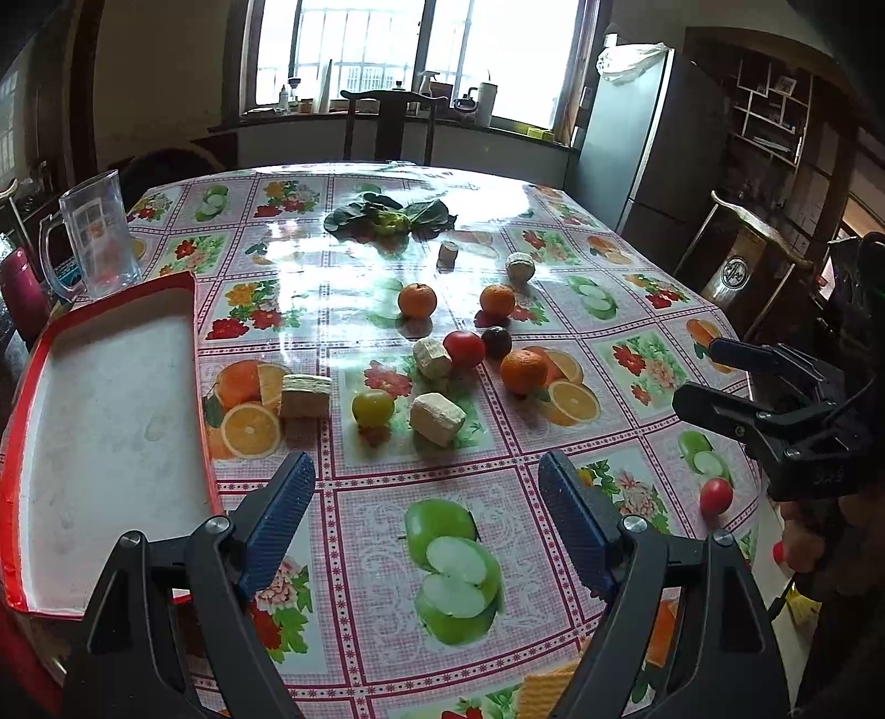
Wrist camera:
### Estimate the width of the red tomato at (465, 348): is it above 1.3 cm?
yes

### how far and which way, in camera directions (left/right, up/down, forward/back), is the red tomato at (465, 348) from the dark round fruit at (496, 338)? No need to be exact.
3 cm to the left; 1 cm down; 2 cm back

